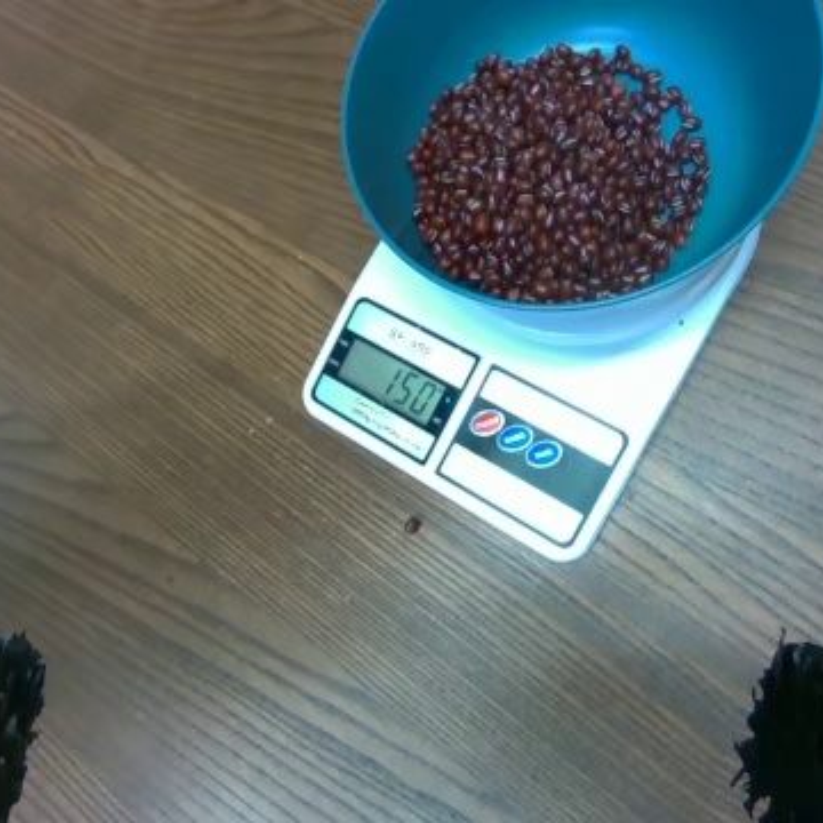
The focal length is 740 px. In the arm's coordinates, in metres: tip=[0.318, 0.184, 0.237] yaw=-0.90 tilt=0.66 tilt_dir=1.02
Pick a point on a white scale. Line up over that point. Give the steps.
White scale: pixel (506, 401)
Spot straight below the gripper: (552, 589)
Gap right in the image ≈ -0.017 m
Gap up in the image ≈ 0.082 m
Image right, in the arm's axes = (cos(yaw), sin(yaw)) = (cos(-0.90), sin(-0.90)) = (0.622, -0.783)
Image up, in the arm's axes = (-sin(yaw), cos(yaw)) = (0.783, 0.622)
Move = gap right × image right + gap up × image up = -0.017 × (0.622, -0.783) + 0.082 × (0.783, 0.622) = (0.054, 0.064) m
Target = tip + move = (0.318, 0.184) + (0.054, 0.064) = (0.372, 0.248) m
Distance to move = √(0.054² + 0.064²) = 0.084 m
Lined up already (within 0.02 m)? 0.084 ≥ 0.02, so no
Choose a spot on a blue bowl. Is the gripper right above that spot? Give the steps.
Blue bowl: pixel (739, 49)
Spot straight below the gripper: (552, 589)
Gap right in the image ≈ 0.082 m
Gap up in the image ≈ 0.207 m
Image right, in the arm's axes = (cos(yaw), sin(yaw)) = (cos(-0.90), sin(-0.90)) = (0.622, -0.783)
Image up, in the arm's axes = (-sin(yaw), cos(yaw)) = (0.783, 0.622)
Move = gap right × image right + gap up × image up = 0.082 × (0.622, -0.783) + 0.207 × (0.783, 0.622) = (0.213, 0.065) m
Target = tip + move = (0.318, 0.184) + (0.213, 0.065) = (0.531, 0.249) m
Distance to move = √(0.213² + 0.065²) = 0.223 m
Lined up (within 0.02 m)? 0.223 ≥ 0.02, so no
